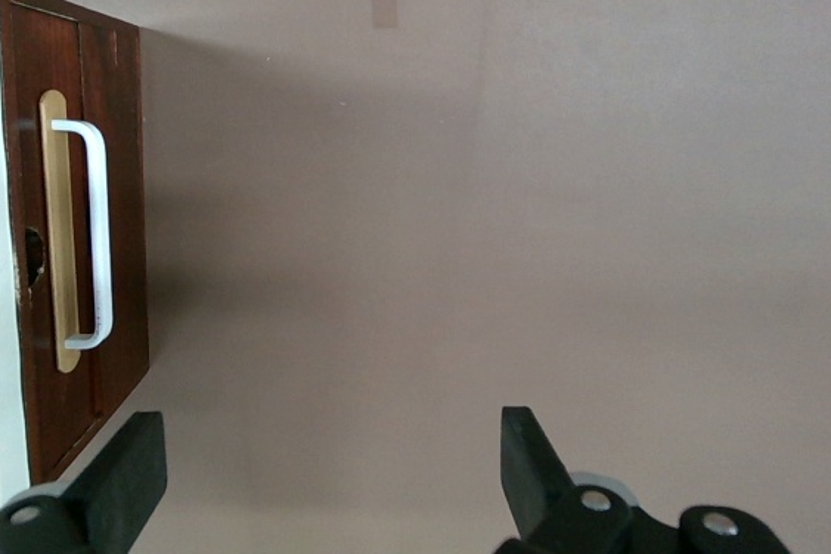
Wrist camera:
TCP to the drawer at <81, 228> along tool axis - 27.2 centimeters
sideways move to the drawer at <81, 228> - 20.6 centimeters to the left
